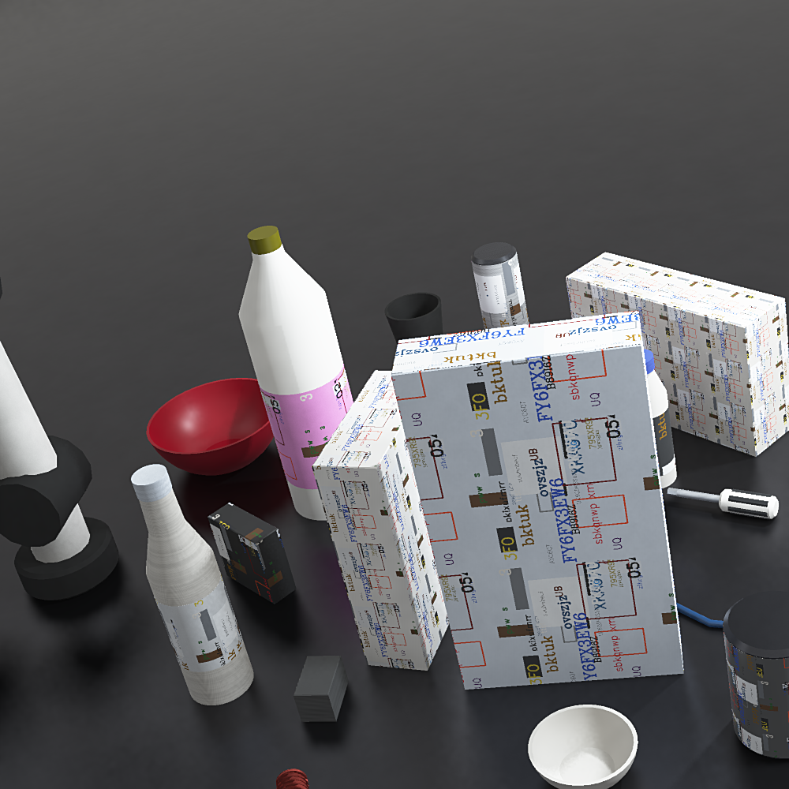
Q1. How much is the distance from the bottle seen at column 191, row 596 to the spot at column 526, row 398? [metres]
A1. 0.35

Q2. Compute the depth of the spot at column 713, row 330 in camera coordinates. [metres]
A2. 1.36

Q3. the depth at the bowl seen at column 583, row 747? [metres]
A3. 1.12

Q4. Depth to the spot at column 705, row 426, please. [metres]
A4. 1.44

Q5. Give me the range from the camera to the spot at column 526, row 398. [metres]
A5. 1.04

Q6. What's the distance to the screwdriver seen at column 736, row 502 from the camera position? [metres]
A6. 1.32

